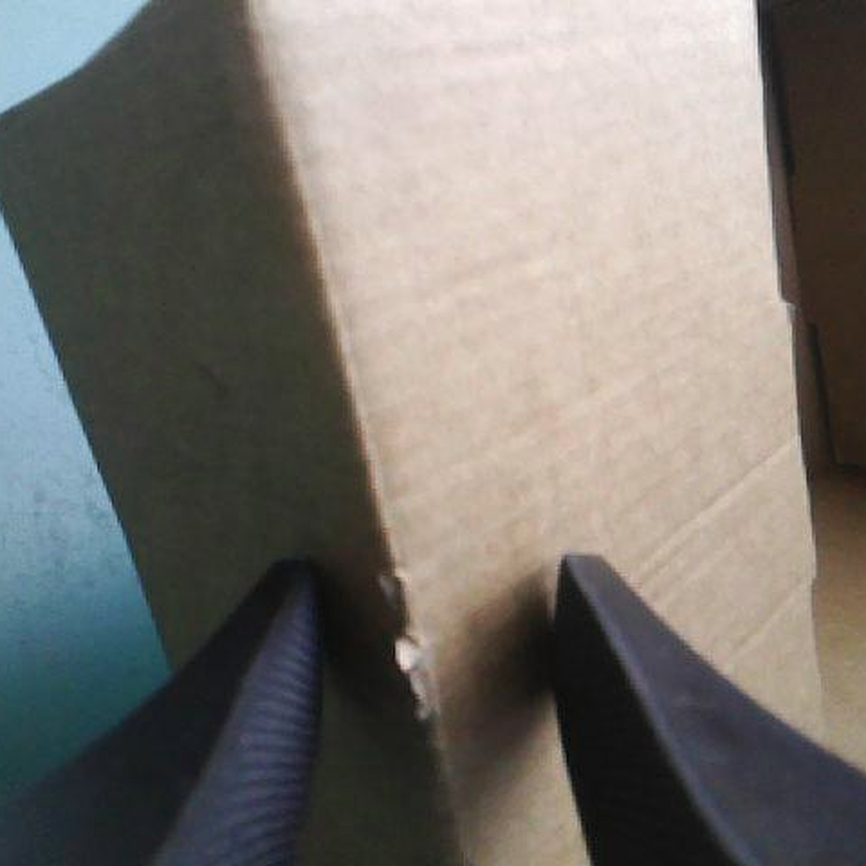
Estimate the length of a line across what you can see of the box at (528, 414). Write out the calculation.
Physical size ≈ 13.6 cm
Endpoints: (98, 461), (792, 386)
Size in the image = √((792 - 98)² + (461 - 386)²) = 698 px
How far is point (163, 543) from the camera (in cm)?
16.1
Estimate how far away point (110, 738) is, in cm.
7.7
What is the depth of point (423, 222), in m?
0.107
